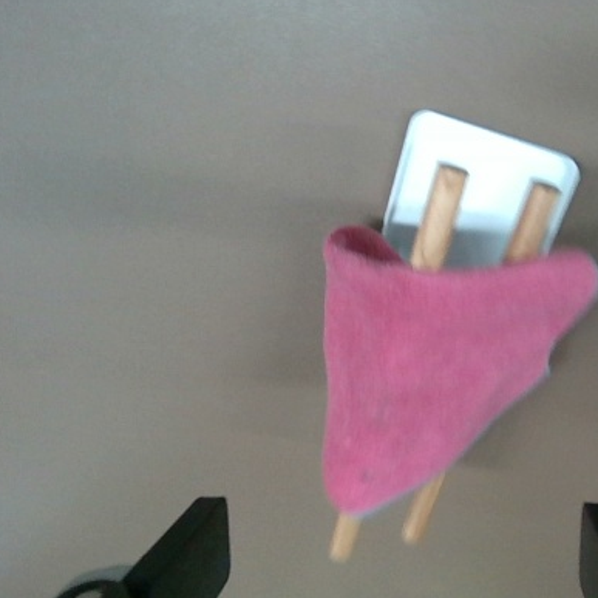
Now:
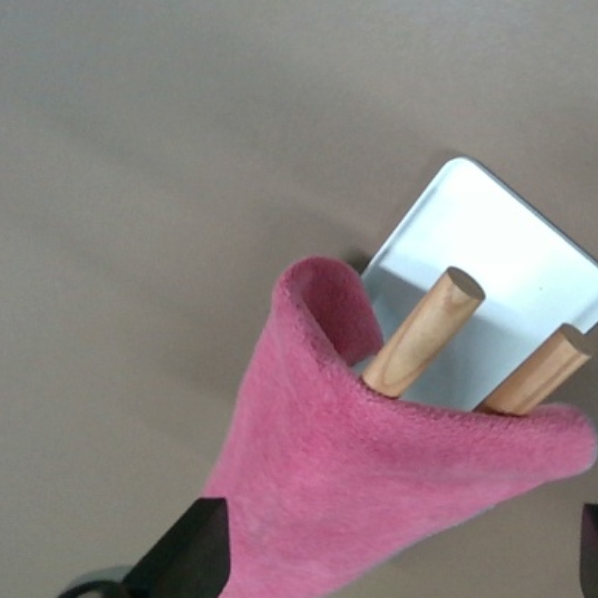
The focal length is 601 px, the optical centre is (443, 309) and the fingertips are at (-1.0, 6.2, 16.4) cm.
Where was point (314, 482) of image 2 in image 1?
[404, 354]
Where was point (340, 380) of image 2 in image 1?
[396, 272]
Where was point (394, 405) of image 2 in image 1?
[439, 275]
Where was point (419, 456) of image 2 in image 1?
[469, 305]
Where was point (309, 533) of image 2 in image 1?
[415, 402]
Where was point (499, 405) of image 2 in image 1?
[512, 253]
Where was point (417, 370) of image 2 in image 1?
[444, 241]
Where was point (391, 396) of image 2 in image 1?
[434, 271]
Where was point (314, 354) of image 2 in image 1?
[371, 268]
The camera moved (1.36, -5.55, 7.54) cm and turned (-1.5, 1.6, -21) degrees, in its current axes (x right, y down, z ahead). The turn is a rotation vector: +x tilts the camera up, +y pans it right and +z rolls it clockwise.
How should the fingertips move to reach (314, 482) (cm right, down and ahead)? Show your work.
Match in image 1: (404, 354)
Lens distortion: small
Without the rotation = (404, 354) rotated by (1.5, -1.6, 21) degrees = (377, 319)
Shift in y = 319 - 482 = -163 px
Pixels from centre = 319 - 309 = 10 px
Depth = (focal length × move down - pixels from centre × move ahead) / shift = (601 × (-5.55) - 10 × 7.54) / (-163) = (-3335.55 - 75.4) / (-163) = -3410.95 / (-163) = 20.9 cm
Right of the camera = (x - centre x) × depth / focal length = (314 - 443) × 20.9 / 601 = -4.5 cm
Down from the camera = (y - centre y) × depth / focal length = (482 - 309) × 20.9 / 601 = 6.0 cm
From the fingertips = (right, down, depth) - fingertips = (-4.5, 6.0, 20.9) - (-1.0, 6.2, 16.4) = (-3.5, -0.2, 4.5) cm
Is that point where the fingertips would close? no
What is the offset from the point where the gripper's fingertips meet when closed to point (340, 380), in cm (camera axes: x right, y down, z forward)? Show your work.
Match in image 1: (396, 272)
Lens distortion: small
Without the rotation = (396, 272) rotated by (1.5, -1.6, 21) degrees = (399, 239)
Shift in y = 239 - 380 = -141 px
Pixels from centre = 239 - 309 = -70 px
Depth = (focal length × move down - pixels from centre × move ahead) / shift = (601 × (-5.55) - (-70) × 7.54) / (-141) = (-3335.55 - (-527.8)) / (-141) = -2807.75 / (-141) = 19.9 cm
Right of the camera = (x - centre x) × depth / focal length = (340 - 443) × 19.9 / 601 = -3.4 cm
Down from the camera = (y - centre y) × depth / focal length = (380 - 309) × 19.9 / 601 = 2.4 cm
From the fingertips = (right, down, depth) - fingertips = (-3.4, 2.4, 19.9) - (-1.0, 6.2, 16.4) = (-2.4, -3.8, 3.5) cm
Is that point where the fingertips would close? no
